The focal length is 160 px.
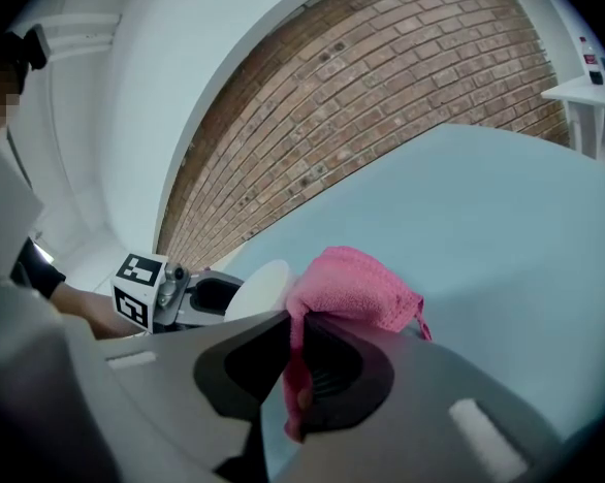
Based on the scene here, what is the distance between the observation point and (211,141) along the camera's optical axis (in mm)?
667

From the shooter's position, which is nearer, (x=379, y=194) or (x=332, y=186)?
(x=379, y=194)

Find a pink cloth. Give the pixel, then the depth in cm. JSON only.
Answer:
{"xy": [354, 282], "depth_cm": 9.7}

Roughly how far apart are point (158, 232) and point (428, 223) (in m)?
2.137

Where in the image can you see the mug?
(257, 289)

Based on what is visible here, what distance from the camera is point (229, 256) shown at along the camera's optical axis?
104.8cm

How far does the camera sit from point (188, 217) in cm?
111.3

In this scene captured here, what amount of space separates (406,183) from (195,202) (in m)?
1.227

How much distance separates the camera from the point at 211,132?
2.079 feet

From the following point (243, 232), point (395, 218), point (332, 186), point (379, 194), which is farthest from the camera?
point (243, 232)

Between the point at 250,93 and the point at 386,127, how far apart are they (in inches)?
22.55

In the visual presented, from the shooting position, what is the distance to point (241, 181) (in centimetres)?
77.4

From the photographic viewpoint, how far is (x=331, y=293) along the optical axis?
0.318ft

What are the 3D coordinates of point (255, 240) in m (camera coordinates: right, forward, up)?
(-0.261, 0.843, 0.002)

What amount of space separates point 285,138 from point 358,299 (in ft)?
2.264

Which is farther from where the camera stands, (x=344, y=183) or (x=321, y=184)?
(x=321, y=184)

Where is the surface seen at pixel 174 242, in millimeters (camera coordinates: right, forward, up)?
(-1450, 1477, -17)

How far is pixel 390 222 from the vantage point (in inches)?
8.98

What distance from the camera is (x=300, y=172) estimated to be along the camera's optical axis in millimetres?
663
